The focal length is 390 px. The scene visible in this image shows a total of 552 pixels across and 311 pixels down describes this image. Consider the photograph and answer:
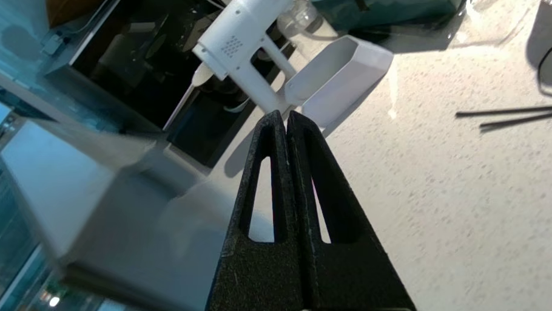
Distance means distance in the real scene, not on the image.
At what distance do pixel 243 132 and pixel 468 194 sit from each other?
0.412 metres

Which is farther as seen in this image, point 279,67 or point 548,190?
point 279,67

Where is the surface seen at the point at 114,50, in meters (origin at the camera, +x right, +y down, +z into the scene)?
(-0.383, -0.248, 0.886)

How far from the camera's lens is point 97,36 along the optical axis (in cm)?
85.5

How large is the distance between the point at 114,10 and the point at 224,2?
0.928 ft

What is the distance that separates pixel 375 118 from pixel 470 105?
11.9cm

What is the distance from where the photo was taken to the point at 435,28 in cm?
54.8

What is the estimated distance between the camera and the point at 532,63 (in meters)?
0.423

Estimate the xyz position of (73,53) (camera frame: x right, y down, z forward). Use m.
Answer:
(-0.469, -0.235, 0.857)

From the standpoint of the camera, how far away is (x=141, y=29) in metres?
0.911

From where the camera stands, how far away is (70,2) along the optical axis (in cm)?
90.1

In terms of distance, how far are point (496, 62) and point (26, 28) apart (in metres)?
1.235

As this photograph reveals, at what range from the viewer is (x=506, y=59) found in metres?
0.447

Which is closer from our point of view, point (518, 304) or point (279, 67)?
point (518, 304)

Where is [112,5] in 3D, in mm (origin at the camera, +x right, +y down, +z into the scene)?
(-379, -345, 861)

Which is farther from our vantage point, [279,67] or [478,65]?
[279,67]

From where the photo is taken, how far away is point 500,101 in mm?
425

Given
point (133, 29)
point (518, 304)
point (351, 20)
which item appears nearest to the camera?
point (518, 304)

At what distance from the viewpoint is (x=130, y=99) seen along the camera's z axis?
935mm

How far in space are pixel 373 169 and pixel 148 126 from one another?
2.276 feet

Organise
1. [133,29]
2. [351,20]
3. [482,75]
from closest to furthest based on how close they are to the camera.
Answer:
[482,75] → [351,20] → [133,29]

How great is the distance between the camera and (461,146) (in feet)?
1.395

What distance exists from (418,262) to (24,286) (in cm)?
69.0
